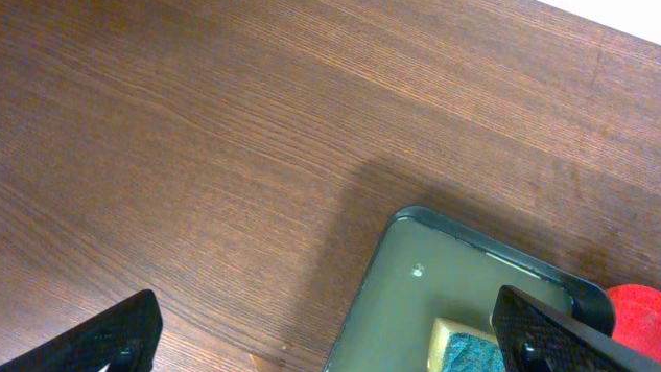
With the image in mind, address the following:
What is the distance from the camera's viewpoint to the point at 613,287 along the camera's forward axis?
285 millimetres

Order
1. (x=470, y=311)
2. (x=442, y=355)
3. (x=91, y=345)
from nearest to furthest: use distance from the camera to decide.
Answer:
(x=91, y=345)
(x=442, y=355)
(x=470, y=311)

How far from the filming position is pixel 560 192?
310 millimetres

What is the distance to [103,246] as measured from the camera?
300mm

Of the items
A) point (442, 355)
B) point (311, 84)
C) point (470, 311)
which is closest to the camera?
point (442, 355)

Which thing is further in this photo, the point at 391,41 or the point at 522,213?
the point at 391,41

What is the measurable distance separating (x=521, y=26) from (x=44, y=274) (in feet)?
1.651

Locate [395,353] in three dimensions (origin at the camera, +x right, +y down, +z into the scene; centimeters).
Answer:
(5.5, 14.2, 28.5)

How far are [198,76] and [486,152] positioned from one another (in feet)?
0.922

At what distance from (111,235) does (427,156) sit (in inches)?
11.64

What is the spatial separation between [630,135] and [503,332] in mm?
341

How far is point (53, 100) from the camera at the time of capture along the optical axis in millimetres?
319

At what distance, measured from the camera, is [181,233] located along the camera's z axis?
302mm

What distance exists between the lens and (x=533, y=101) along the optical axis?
0.323 m

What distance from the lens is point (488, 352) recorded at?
10.16 inches

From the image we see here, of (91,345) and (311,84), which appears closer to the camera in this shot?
(91,345)

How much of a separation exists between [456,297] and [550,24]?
0.928ft

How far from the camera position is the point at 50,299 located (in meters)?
0.292

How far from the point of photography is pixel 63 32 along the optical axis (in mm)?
330

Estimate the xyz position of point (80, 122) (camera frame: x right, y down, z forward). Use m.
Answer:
(-0.235, -0.060, 0.316)

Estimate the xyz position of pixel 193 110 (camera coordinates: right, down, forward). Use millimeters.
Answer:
(-129, -72, 319)

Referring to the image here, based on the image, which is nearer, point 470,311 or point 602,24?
point 470,311

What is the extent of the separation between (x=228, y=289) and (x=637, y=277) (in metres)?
0.364
